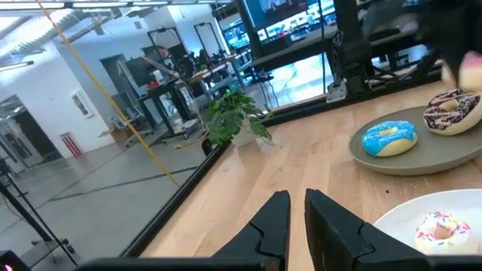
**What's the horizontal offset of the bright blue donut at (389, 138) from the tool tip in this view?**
right 166 millimetres

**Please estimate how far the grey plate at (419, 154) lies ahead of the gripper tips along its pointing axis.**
262 millimetres

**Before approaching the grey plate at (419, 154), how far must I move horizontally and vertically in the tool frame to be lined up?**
right 202 millimetres, down 84 millimetres

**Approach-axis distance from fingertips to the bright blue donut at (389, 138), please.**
286 millimetres

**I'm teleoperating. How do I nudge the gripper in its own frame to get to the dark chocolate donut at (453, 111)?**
right 257 millimetres, down 28 millimetres, forward 293 millimetres

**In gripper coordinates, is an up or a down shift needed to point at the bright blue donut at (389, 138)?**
down

